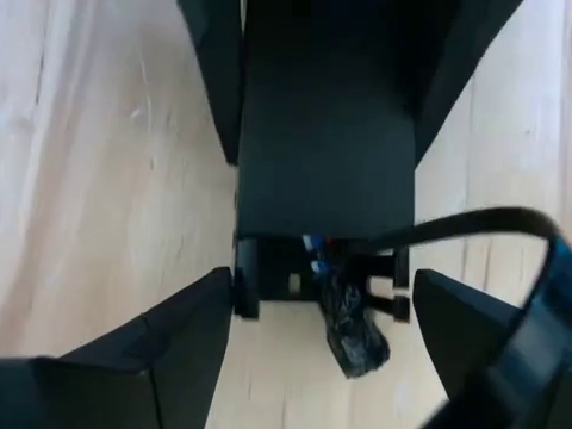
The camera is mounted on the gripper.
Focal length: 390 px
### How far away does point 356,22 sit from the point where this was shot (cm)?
I'd say 11 cm.

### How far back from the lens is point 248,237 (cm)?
Around 11 cm.

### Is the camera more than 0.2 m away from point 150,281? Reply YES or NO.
NO

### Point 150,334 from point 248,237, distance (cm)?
They're about 5 cm apart.

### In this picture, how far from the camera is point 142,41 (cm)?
About 15 cm from the camera.

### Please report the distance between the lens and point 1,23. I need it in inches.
Looks like 6 in.

